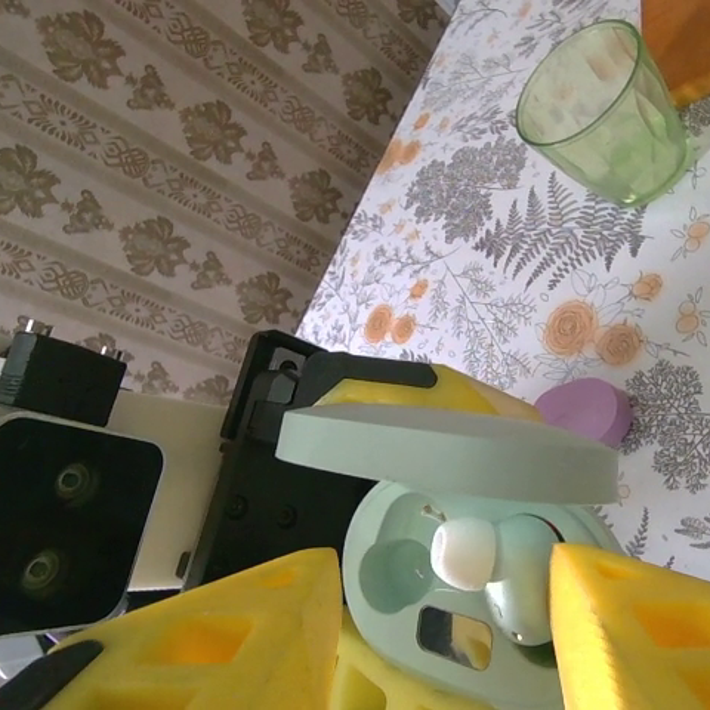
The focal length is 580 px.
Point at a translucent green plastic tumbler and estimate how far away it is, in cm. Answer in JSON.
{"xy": [632, 144], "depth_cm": 32.9}
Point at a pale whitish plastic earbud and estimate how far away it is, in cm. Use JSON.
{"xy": [500, 558], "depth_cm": 10.5}
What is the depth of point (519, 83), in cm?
52.8
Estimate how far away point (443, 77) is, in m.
0.633
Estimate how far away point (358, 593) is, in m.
0.118
